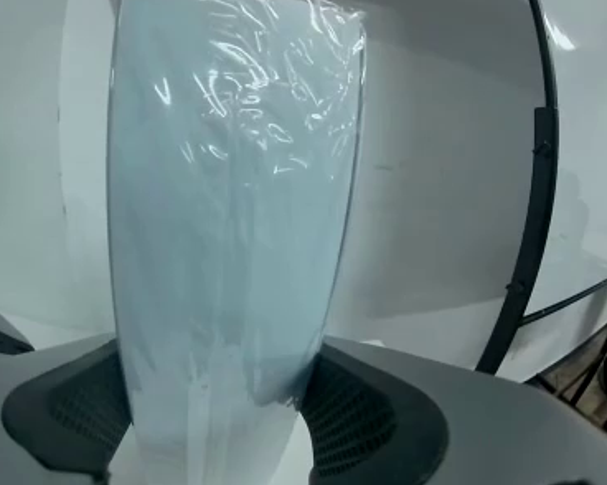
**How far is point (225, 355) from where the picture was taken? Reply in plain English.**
Point (225, 355) appears at a camera distance of 6.3 centimeters.

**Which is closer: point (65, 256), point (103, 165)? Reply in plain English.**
Checking point (65, 256) against point (103, 165), the one with less depth is point (65, 256).

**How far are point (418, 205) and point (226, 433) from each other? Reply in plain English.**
Straight-line distance, point (418, 205) to point (226, 433): 62.1 centimeters.

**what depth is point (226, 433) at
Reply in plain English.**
The range from the camera to point (226, 433) is 7.5 centimeters.

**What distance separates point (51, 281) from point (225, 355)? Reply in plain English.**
The real-world distance between point (51, 281) and point (225, 355) is approximately 43.4 centimeters.

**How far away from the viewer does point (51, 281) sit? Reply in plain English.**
Looking through the camera, point (51, 281) is about 27.3 centimeters away.

